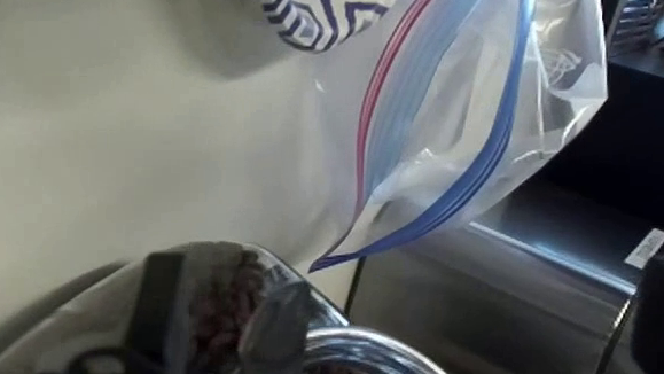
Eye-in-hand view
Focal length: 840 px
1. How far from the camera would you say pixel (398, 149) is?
The depth is 40.7 cm.
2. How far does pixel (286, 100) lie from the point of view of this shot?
The depth is 41.7 cm.
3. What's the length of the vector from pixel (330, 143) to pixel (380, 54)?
Close to 6.6 cm.
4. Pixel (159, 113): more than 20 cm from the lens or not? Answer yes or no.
Yes
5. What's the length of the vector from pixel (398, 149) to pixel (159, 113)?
My estimate is 12.3 cm.
